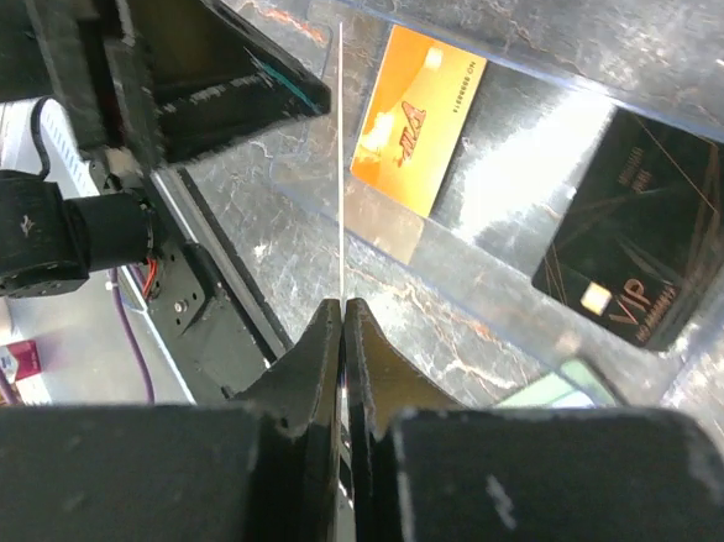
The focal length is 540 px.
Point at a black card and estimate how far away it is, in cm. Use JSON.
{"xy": [673, 190], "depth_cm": 20.7}
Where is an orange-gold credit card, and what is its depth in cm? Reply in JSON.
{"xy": [430, 73], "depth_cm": 27.1}
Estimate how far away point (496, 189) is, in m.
0.26
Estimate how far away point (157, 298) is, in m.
0.48
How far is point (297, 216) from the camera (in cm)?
35.5
